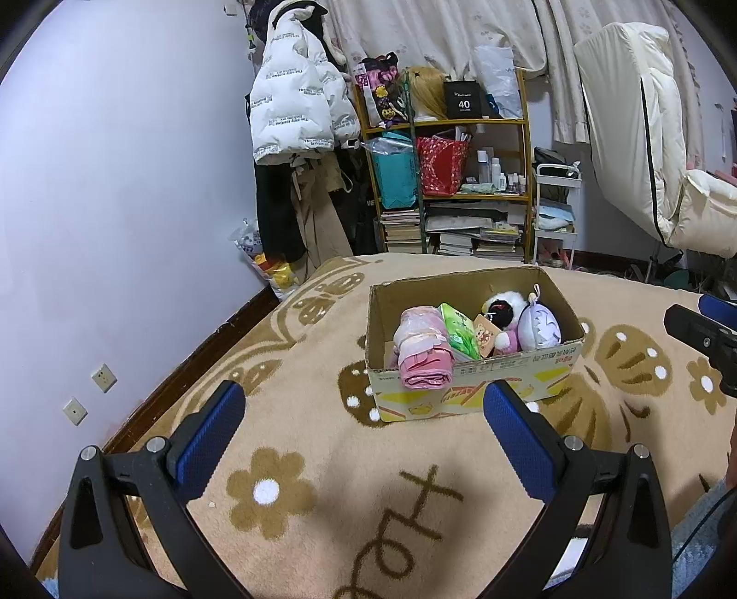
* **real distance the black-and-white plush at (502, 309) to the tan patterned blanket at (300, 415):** 29.8 centimetres.
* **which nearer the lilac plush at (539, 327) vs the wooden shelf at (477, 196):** The lilac plush.
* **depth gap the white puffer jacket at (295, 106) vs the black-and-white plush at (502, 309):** 44.7 centimetres.
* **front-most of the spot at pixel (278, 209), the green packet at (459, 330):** The green packet at (459, 330).
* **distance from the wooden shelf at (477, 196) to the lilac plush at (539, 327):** 96.2 centimetres.
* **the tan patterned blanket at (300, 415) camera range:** 35.1 centimetres.
